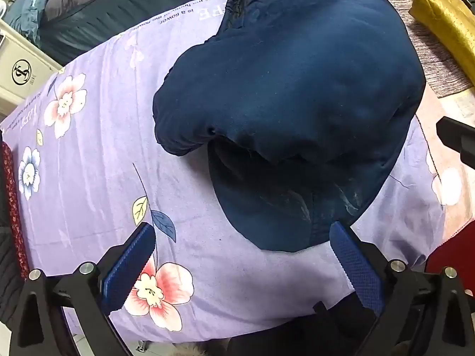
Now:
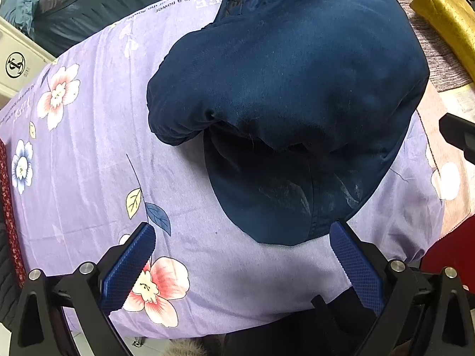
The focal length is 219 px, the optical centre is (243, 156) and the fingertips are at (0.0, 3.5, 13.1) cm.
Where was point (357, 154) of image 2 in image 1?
[356, 163]
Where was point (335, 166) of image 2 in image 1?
[335, 174]
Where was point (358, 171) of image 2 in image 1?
[357, 179]
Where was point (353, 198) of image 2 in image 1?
[352, 205]
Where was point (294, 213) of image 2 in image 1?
[295, 220]
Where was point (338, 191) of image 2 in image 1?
[338, 199]
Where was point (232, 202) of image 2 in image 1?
[235, 210]
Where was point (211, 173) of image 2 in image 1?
[215, 182]
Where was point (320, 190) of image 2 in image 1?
[320, 198]
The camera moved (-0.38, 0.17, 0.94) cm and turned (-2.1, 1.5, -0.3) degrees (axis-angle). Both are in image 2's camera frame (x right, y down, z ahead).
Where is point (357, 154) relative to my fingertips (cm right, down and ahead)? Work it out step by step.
Same point in image 1: (356, 163)
Lens distortion: too large to triangulate
Depth by eye ~ 20.3 cm
Right of the camera ~ 11.8 cm
Down from the camera ~ -0.2 cm
From the fingertips = (right, down, depth) - fingertips = (11.8, -0.2, 20.3) - (0.0, 3.5, 13.1) = (11.8, -3.7, 7.2) cm
Between the fingers? no
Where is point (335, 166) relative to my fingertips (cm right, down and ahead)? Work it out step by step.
Same point in image 1: (335, 174)
Lens distortion: small
With the camera's turn undone = (335, 174) rotated by (2.1, -1.5, 0.3) degrees = (328, 166)
Disparity in x = 328 - 335 = -7 px, too small to triangulate
Depth by eye ~ 21.5 cm
Right of the camera ~ 9.7 cm
Down from the camera ~ 1.0 cm
From the fingertips = (right, down, depth) - fingertips = (9.7, 1.0, 21.5) - (0.0, 3.5, 13.1) = (9.7, -2.5, 8.4) cm
Between the fingers? no
